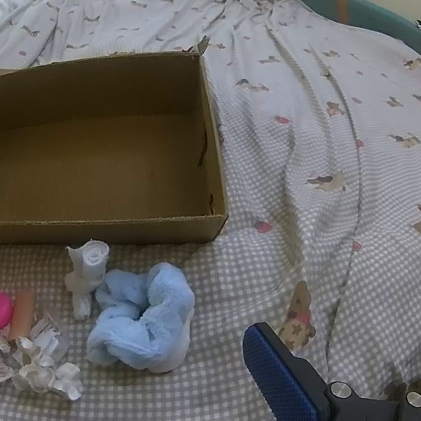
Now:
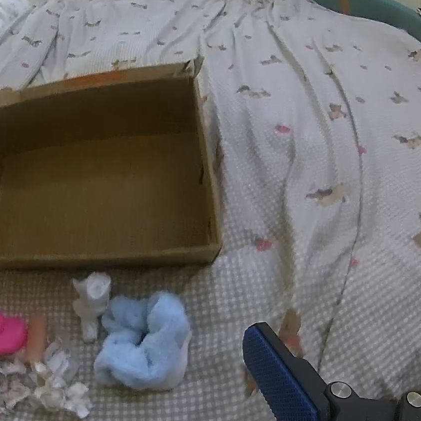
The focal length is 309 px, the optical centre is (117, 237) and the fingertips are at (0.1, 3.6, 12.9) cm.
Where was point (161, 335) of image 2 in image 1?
[163, 307]
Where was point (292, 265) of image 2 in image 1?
[298, 241]
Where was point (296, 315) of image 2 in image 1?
[306, 289]
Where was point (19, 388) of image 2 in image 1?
[2, 369]
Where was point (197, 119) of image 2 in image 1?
[202, 98]
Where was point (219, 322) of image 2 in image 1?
[222, 300]
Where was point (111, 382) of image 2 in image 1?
[106, 361]
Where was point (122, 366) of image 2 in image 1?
[120, 341]
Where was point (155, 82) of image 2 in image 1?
[161, 60]
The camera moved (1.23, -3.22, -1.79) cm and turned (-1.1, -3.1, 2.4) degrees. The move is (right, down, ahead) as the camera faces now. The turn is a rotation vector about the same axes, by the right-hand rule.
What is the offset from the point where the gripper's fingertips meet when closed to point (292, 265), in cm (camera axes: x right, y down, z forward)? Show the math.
Match in image 1: (298, 241)
Lens distortion: too large to triangulate
Depth by eye ≈ 24.2 cm
Right of the camera ≈ 15.5 cm
Down from the camera ≈ 2.4 cm
From the fingertips = (right, down, depth) − fingertips = (15.5, 2.4, 24.2) − (0.1, 3.6, 12.9) = (15.4, -1.2, 11.3) cm
Would the fingertips close on that exact spot? no
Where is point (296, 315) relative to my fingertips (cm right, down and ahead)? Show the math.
Match in image 1: (306, 289)
Lens distortion: too large to triangulate
Depth by eye ≈ 20.6 cm
Right of the camera ≈ 13.9 cm
Down from the camera ≈ 6.1 cm
From the fingertips = (right, down, depth) − fingertips = (13.9, 6.1, 20.6) − (0.1, 3.6, 12.9) = (13.8, 2.5, 7.7) cm
Would the fingertips close on that exact spot? no
